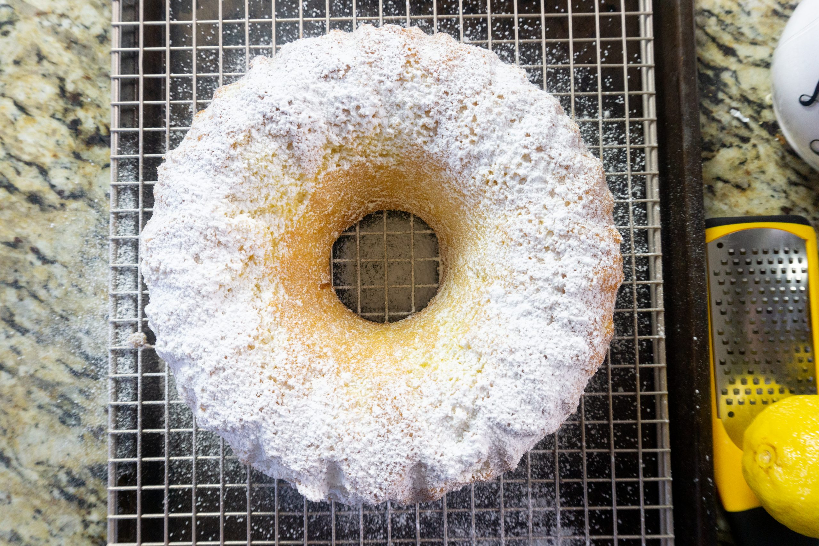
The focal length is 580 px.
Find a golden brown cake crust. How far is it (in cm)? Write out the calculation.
Location: (292, 222)
Opposite edges: (171, 366), (597, 160)
Size in pixels = sqrt((597 - 171)^2 + (366 - 160)^2) = 473 px
Real size ≈ 21.3 cm
Distance from the camera = focal length * real size / size in pixels = 580 * 21.3 / 473 = 26.1 cm
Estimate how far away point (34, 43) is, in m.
0.338
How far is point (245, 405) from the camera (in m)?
0.251
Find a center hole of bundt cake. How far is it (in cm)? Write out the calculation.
Location: (386, 266)
Opposite edges: (350, 309), (423, 221)
Size in pixels = sqrt((423 - 350)^2 + (309 - 221)^2) = 114 px
Real size ≈ 6.8 cm
Distance from the camera = focal length * real size / size in pixels = 580 * 6.8 / 114 = 34.6 cm
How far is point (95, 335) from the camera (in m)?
0.340
